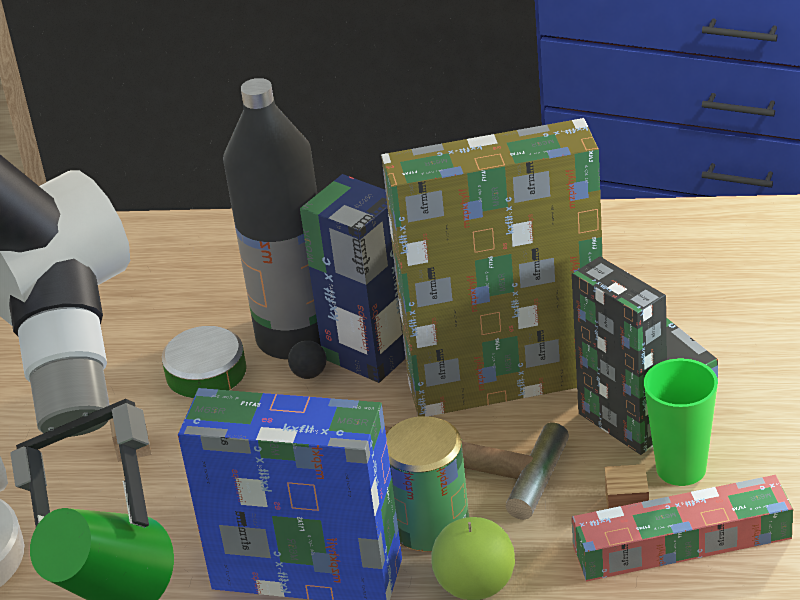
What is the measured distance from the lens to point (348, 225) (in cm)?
192.5

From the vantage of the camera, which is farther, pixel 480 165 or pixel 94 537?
pixel 480 165

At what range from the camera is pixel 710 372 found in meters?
1.839

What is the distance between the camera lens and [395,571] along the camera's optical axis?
1.815 m

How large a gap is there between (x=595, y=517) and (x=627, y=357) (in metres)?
0.157

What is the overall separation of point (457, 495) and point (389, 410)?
212 millimetres

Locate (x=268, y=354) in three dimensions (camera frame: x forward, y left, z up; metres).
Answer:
(2.090, 0.139, -0.058)

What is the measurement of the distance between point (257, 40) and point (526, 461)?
2.645 m

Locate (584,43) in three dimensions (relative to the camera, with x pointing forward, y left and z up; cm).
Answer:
(321.8, -30.0, 41.7)

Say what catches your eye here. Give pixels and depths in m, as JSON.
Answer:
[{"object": "bottle", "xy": [272, 219], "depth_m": 1.969}, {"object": "can", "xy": [203, 360], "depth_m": 2.039}]

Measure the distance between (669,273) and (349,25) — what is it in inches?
93.73

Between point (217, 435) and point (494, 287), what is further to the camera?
point (494, 287)

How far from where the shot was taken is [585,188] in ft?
6.083

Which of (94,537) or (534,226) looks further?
(534,226)

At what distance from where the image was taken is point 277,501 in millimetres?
1737

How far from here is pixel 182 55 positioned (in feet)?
14.353

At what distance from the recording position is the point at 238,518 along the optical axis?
176.2 centimetres

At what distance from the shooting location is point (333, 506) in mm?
1725
